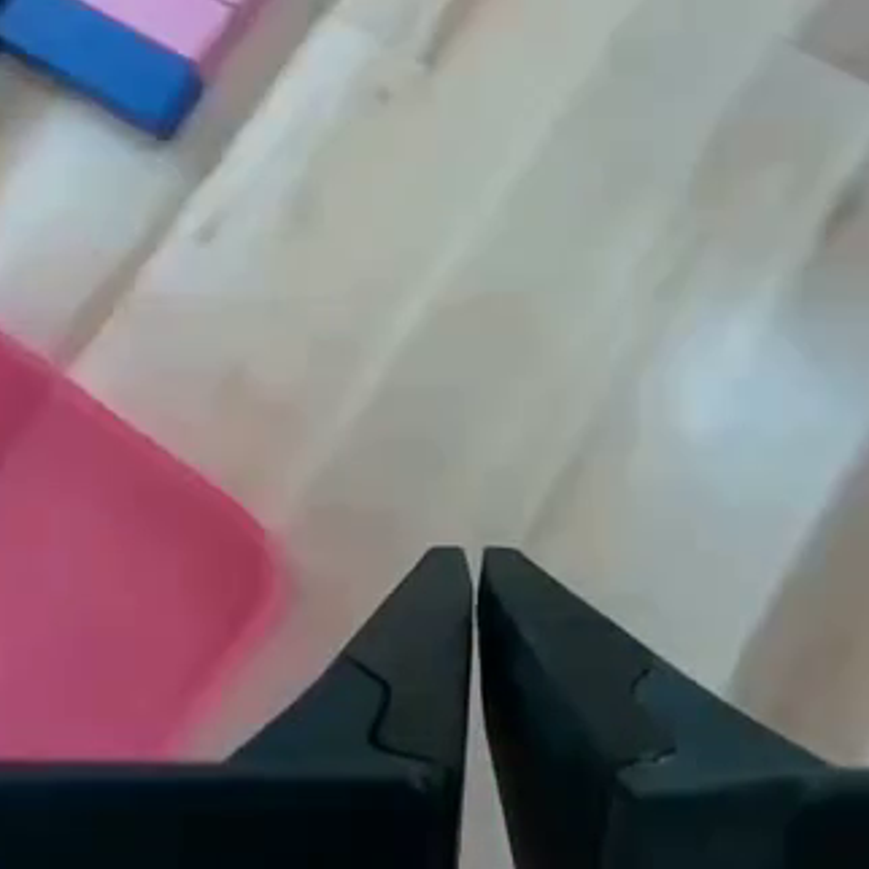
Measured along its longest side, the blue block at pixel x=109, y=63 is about 75 millimetres.
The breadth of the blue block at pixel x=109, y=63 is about 26 millimetres.
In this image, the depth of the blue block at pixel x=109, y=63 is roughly 288 millimetres.
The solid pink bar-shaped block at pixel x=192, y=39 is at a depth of 287 millimetres.
